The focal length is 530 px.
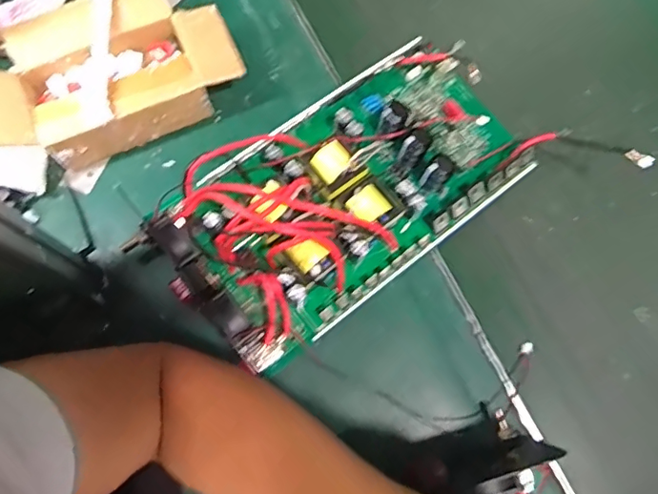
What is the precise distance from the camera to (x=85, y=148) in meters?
0.480

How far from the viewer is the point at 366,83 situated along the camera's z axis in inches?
21.05

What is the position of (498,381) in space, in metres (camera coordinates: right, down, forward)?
(0.150, 0.119, 0.470)

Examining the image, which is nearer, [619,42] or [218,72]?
[218,72]

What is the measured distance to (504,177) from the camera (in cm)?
51.3

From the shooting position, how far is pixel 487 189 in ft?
1.656

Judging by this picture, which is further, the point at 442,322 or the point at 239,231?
the point at 442,322

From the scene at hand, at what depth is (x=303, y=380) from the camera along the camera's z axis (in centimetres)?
45.6

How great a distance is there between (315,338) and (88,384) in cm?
19.4

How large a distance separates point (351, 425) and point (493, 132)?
31.3 cm

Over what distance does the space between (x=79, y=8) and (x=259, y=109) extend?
180 millimetres

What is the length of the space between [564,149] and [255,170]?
307mm

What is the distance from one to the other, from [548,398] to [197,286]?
34.3 cm

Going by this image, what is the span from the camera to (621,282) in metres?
0.521

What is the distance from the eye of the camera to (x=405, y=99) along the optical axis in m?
0.540

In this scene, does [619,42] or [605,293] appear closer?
[605,293]

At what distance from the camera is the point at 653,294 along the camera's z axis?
507mm

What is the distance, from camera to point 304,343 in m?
0.464

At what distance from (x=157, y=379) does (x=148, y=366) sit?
0.010 m

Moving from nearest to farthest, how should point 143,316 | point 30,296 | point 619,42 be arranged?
point 30,296 → point 143,316 → point 619,42

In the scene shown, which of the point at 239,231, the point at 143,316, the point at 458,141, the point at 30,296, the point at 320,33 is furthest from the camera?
the point at 320,33

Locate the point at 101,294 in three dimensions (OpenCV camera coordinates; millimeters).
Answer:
(-205, 42, 479)

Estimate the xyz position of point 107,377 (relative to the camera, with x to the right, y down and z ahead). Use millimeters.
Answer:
(-139, 82, 335)
